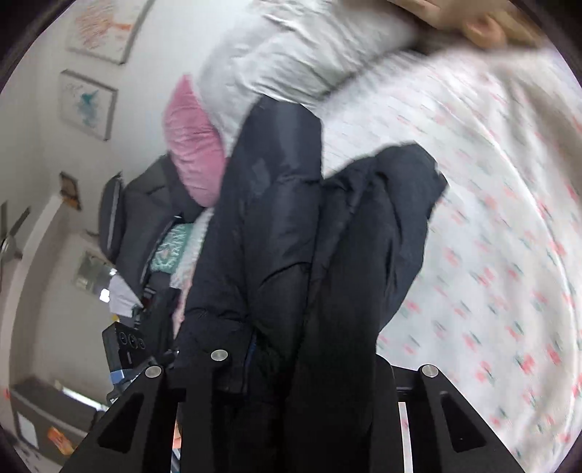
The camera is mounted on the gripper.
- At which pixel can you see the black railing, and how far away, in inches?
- The camera can't see the black railing from here.
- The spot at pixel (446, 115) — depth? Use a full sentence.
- Relative to the camera, the spot at pixel (446, 115) sits at a depth of 7.0 inches.
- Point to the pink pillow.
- (193, 146)
